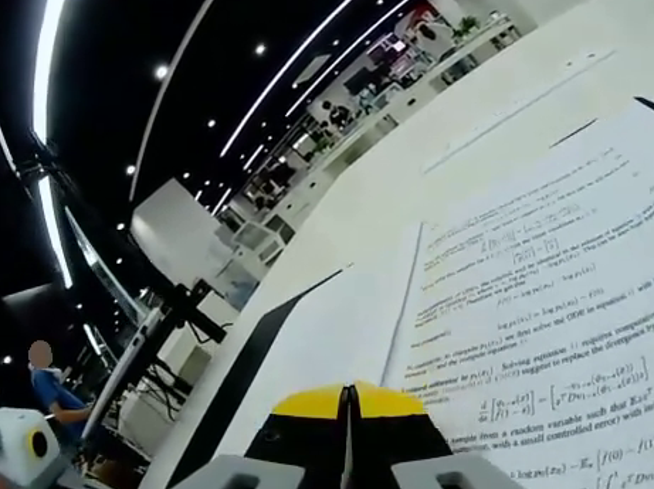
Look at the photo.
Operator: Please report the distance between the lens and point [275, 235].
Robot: 3191 mm
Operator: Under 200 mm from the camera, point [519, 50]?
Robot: no
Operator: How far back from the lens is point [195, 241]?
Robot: 4271 mm
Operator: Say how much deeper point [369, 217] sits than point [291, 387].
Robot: 189 mm
